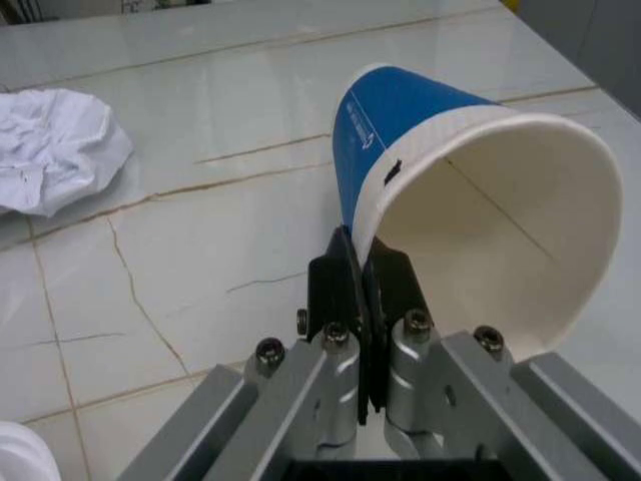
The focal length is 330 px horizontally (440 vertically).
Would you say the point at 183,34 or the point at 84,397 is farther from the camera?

The point at 183,34.

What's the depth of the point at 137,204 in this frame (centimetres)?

22.0 cm.

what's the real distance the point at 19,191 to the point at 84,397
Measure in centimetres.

12.4 cm.

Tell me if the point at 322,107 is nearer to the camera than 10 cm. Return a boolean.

False

